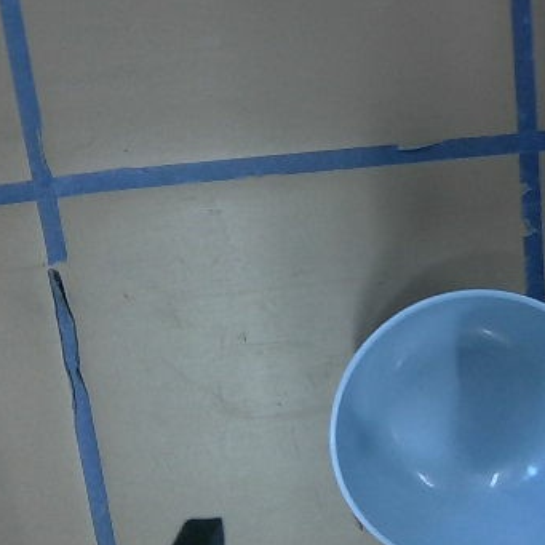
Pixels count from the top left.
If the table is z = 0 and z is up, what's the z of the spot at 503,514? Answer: Its height is 3 cm.
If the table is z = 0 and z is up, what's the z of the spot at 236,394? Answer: Its height is 0 cm.
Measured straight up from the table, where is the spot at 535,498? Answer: Its height is 3 cm.
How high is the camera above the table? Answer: The camera is at 37 cm.
